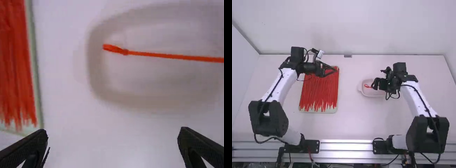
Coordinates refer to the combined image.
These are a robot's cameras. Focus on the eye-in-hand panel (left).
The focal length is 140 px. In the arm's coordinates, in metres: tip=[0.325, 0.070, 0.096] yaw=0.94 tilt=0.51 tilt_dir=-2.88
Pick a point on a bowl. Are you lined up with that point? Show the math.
Bowl: at (147, 84)
Where the gripper would land: (147, 96)
Error right in the picture ≈ -0.001 m
Error up in the picture ≈ 0.020 m
Picture right, in the arm's axes = (cos(yaw), sin(yaw)) = (cos(0.94), sin(0.94)) = (0.590, 0.808)
Picture up, in the arm's axes = (-sin(yaw), cos(yaw)) = (-0.808, 0.590)
Move = error right · picture right + error up · picture up = -0.001 · (0.590, 0.808) + 0.020 · (-0.808, 0.590) = (-0.017, 0.011) m
Goal = tip + move = (0.325, 0.070) + (-0.017, 0.011) = (0.308, 0.081) m
Length of the move = √((-0.017)² + 0.011²) = 0.02025 m
Lined up (within 0.02 m)? 0.02025 ≥ 0.02, so no
